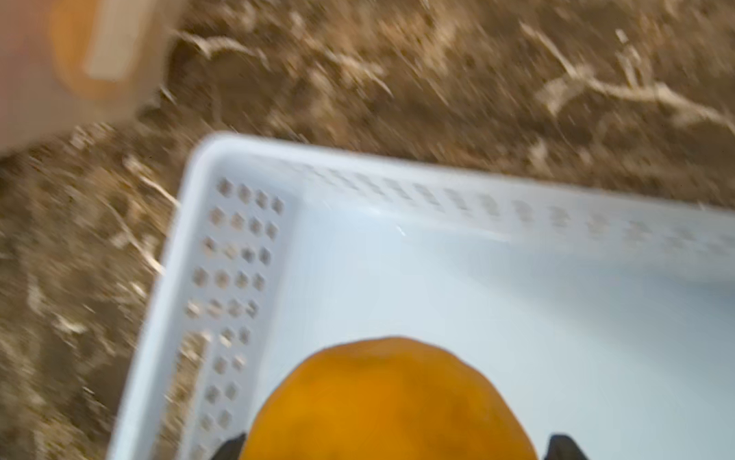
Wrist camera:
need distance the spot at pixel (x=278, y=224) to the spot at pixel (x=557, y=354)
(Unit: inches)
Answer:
Somewhere around 6.7 inches.
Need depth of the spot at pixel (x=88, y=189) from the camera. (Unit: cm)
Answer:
I'd say 38.7 centimeters.
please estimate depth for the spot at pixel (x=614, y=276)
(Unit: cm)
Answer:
It's roughly 22.7 centimeters from the lens.
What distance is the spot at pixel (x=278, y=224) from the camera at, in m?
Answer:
I'd say 0.283 meters.
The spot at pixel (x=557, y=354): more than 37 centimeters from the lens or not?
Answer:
no
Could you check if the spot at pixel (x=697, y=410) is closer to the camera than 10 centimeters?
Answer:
no
